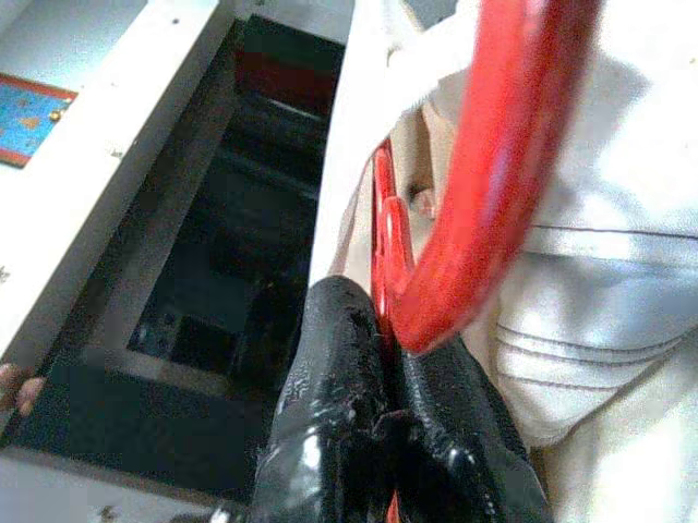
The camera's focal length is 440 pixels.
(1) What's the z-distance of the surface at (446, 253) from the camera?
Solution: approx. 6.9 cm
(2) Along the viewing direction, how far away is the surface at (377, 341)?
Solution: approx. 7.2 cm
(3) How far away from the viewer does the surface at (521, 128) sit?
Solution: approx. 6.3 cm
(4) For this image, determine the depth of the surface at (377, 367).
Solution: approx. 6.7 cm
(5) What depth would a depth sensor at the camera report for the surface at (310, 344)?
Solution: approx. 7.1 cm
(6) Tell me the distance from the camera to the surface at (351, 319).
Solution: approx. 7.4 cm
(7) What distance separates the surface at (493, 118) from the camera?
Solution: approx. 6.4 cm
